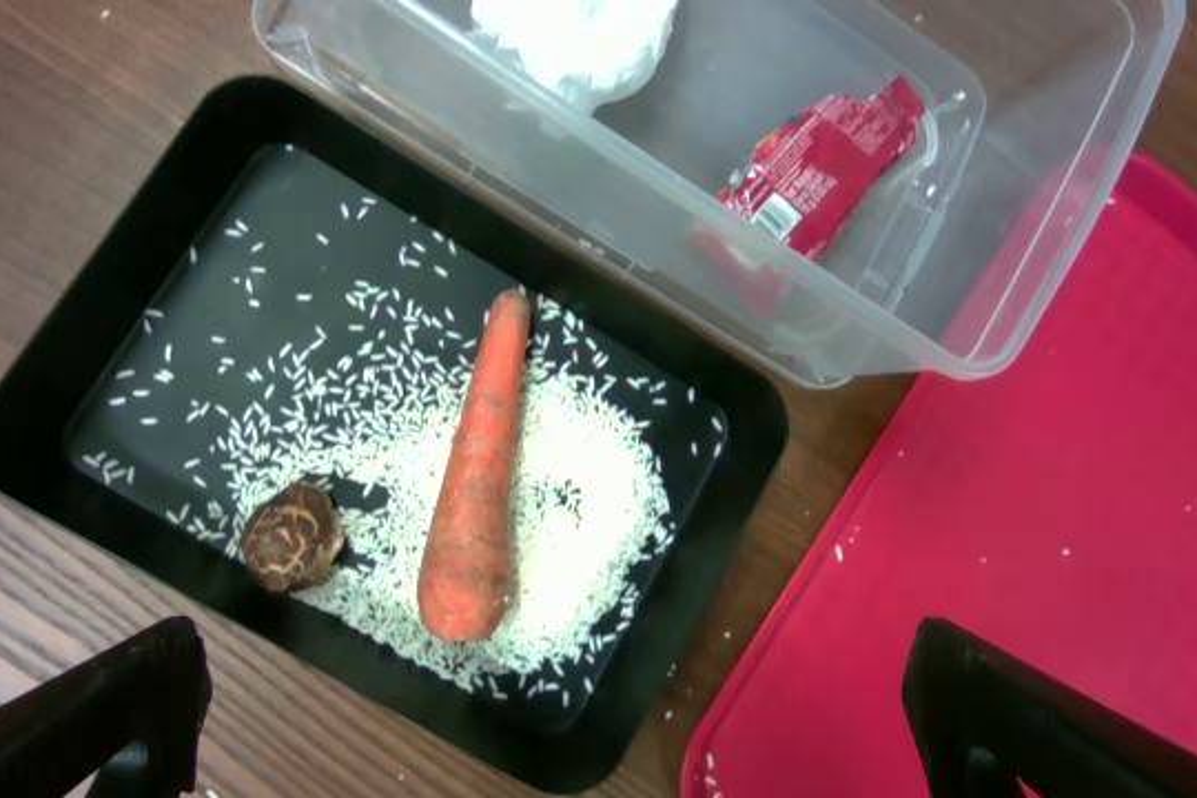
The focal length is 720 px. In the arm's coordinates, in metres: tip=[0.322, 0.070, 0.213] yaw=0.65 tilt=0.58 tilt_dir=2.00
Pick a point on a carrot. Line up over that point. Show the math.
Carrot: pixel (464, 577)
Going straight down, the gripper lands at: (489, 540)
Error right in the picture: about -0.009 m
Error up in the picture: about -0.013 m
Picture right, in the arm's axes = (cos(yaw), sin(yaw)) = (cos(0.65), sin(0.65)) = (0.796, 0.605)
Picture up, in the arm's axes = (-sin(yaw), cos(yaw)) = (-0.605, 0.796)
Move = error right * picture right + error up * picture up = -0.009 * (0.796, 0.605) + (-0.013) * (-0.605, 0.796) = (0.001, -0.016) m
Target = tip + move = (0.322, 0.070) + (0.001, -0.016) = (0.323, 0.054) m
Length of the move = sqrt(0.001^2 + (-0.016)^2) = 0.016 m
Already lined up (within 0.02 m)? 0.016 < 0.02, so yes
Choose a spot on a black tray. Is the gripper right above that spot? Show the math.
Black tray: pixel (238, 169)
Going straight down, the gripper lands at: (489, 540)
Error right in the picture: about -0.110 m
Error up in the picture: about 0.156 m
Picture right, in the arm's axes = (cos(yaw), sin(yaw)) = (cos(0.65), sin(0.65)) = (0.796, 0.605)
Picture up, in the arm's axes = (-sin(yaw), cos(yaw)) = (-0.605, 0.796)
Move = error right * picture right + error up * picture up = -0.110 * (0.796, 0.605) + 0.156 * (-0.605, 0.796) = (-0.182, 0.058) m
Target = tip + move = (0.322, 0.070) + (-0.182, 0.058) = (0.140, 0.128) m
Length of the move = sqrt((-0.182)^2 + 0.058^2) = 0.191 m
Lined up (within 0.02 m)? 0.191 >= 0.02, so no
